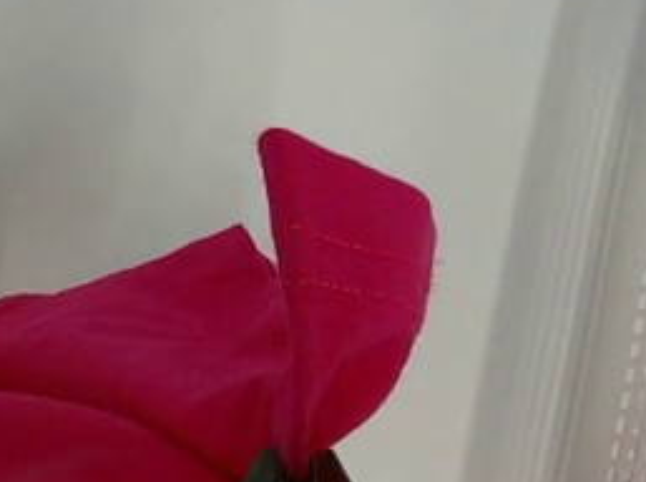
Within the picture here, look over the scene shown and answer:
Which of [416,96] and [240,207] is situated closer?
[240,207]

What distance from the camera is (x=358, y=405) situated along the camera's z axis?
14.7cm

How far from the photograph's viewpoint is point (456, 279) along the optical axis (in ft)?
1.299

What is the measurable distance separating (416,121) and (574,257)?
0.091m

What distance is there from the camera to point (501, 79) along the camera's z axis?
41.4 cm

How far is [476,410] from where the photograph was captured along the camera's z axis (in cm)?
39.3

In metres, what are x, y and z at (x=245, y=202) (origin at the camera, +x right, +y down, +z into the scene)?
(-0.028, -0.014, 0.363)

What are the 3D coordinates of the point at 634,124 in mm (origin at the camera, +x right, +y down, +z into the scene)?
(136, -50, 439)

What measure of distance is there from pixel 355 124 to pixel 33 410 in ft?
0.655

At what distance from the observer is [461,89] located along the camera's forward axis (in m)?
0.406

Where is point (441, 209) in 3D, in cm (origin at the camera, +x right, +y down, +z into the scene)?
(4.7, -1.2, 39.6)

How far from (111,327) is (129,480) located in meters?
0.050

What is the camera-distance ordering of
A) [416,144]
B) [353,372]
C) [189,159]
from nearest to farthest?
[353,372] → [189,159] → [416,144]

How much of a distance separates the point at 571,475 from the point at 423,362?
0.085 meters

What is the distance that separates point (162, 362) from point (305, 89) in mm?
191

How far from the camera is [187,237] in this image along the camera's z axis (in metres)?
0.353

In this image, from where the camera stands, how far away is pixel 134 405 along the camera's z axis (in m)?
0.204

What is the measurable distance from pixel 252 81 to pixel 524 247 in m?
0.131

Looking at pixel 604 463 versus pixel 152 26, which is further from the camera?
pixel 604 463

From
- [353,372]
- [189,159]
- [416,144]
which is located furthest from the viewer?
[416,144]

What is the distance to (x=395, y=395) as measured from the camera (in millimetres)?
379

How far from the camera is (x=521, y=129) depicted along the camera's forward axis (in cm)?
41.6
